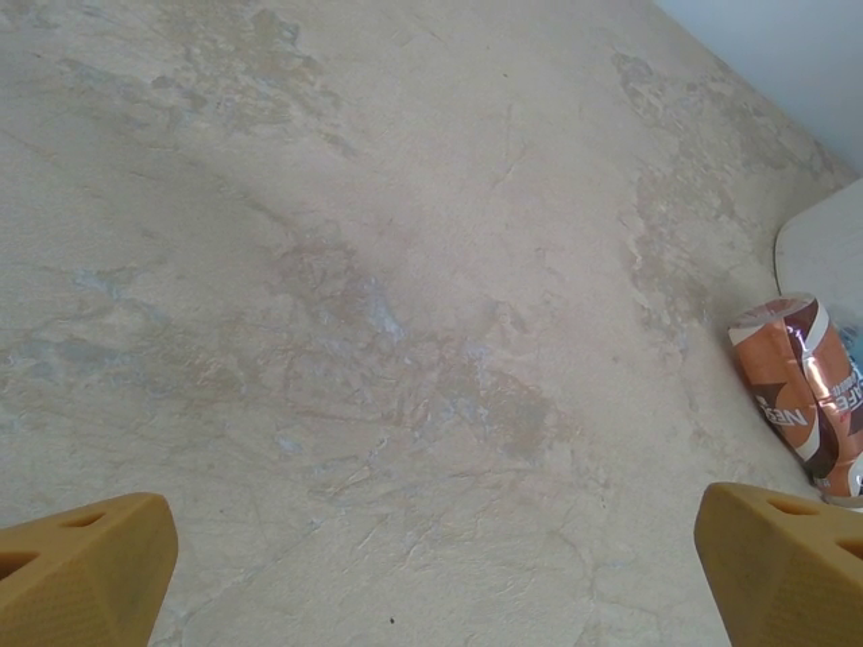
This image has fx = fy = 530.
Is the crushed copper-coloured bottle located at the right of the gripper, in this picture?
Answer:
yes
Camera distance of the crushed copper-coloured bottle?
Answer:
The estimated depth of the crushed copper-coloured bottle from the camera is 0.335 m.
